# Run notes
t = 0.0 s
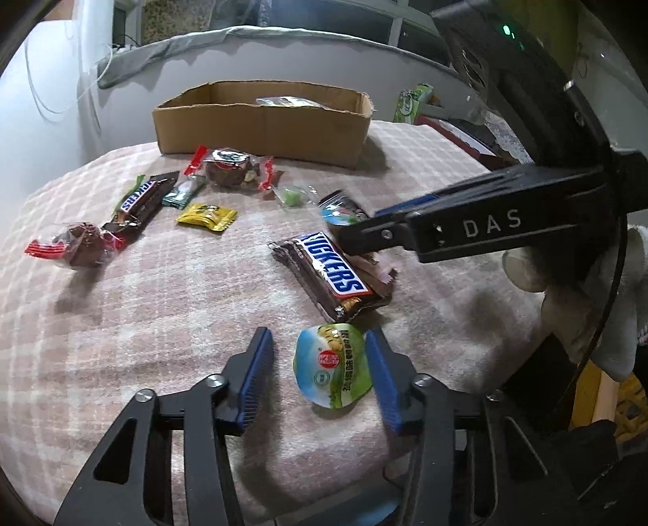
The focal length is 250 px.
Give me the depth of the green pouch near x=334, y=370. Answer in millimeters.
Somewhere near 97mm.
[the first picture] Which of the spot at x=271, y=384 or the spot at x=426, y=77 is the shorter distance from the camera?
Going with the spot at x=271, y=384.
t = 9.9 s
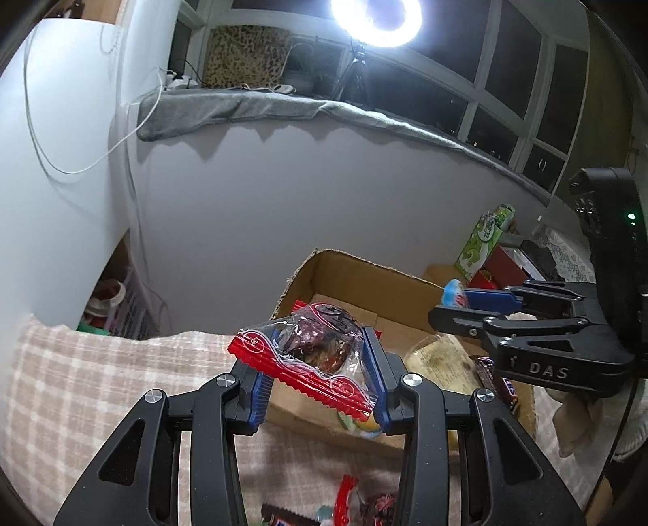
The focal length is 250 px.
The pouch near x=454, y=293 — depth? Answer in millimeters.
Close to 161mm.
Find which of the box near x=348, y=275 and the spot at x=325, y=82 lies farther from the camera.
The spot at x=325, y=82 sits farther back.
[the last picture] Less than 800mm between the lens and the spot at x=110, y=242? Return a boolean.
true
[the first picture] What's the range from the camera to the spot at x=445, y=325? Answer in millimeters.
About 141mm.
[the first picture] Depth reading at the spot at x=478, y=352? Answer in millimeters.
Somewhere near 128mm.
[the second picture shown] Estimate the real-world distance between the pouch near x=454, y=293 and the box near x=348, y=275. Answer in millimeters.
Around 126mm.
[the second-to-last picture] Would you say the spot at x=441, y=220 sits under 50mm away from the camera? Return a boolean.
false
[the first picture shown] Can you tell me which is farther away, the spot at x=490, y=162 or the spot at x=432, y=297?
The spot at x=490, y=162 is more distant.
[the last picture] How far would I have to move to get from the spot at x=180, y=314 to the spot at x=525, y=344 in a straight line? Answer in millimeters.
It comes to 893mm.
